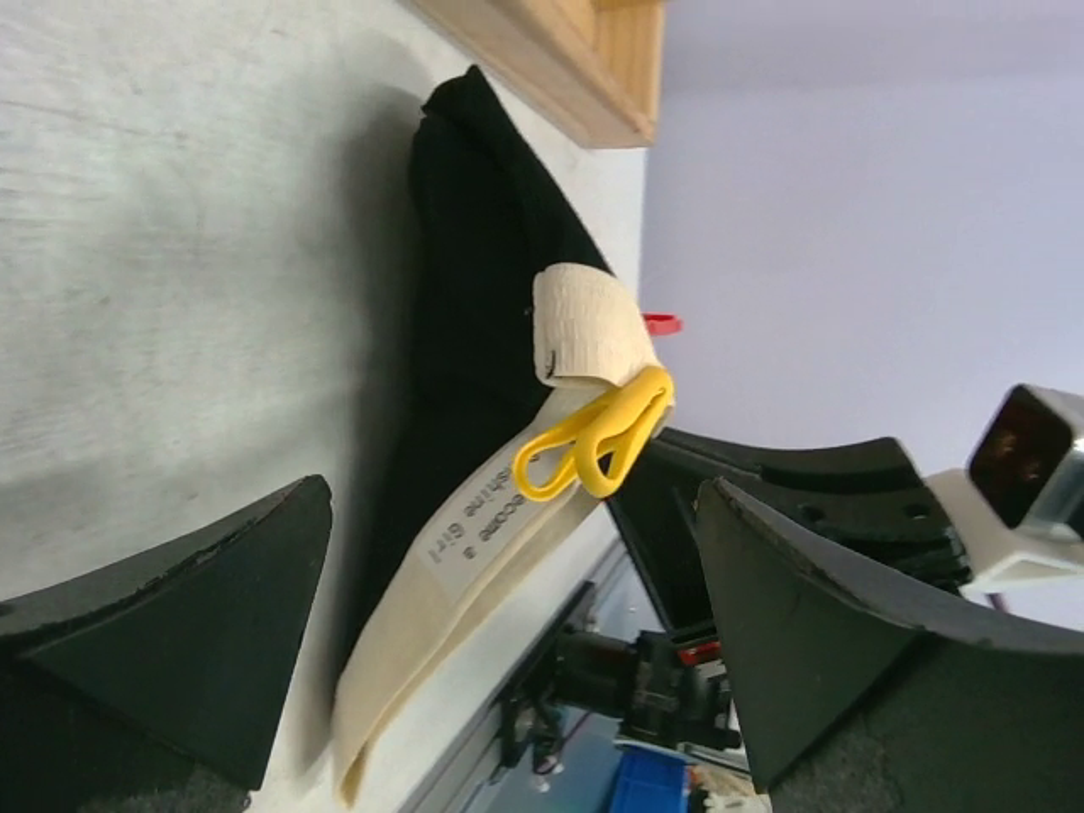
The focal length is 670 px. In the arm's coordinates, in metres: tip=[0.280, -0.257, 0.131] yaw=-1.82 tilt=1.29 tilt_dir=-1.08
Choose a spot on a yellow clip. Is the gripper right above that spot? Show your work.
Yellow clip: pixel (615, 424)
Going straight down, the gripper lands at: (150, 444)
Gap right in the picture ≈ 0.046 m
Gap up in the picture ≈ 0.007 m
Picture right, in the arm's axes = (cos(yaw), sin(yaw)) = (cos(-1.82), sin(-1.82)) = (-0.247, -0.969)
Picture up, in the arm's axes = (-sin(yaw), cos(yaw)) = (0.969, -0.247)
Move = gap right × picture right + gap up × picture up = 0.046 × (-0.247, -0.969) + 0.007 × (0.969, -0.247) = (-0.005, -0.046) m
Goal = tip + move = (0.280, -0.257) + (-0.005, -0.046) = (0.275, -0.303) m
Distance to move = √((-0.005)² + (-0.046)²) = 0.046 m
Lined up (within 0.02 m)? 0.046 ≥ 0.02, so no
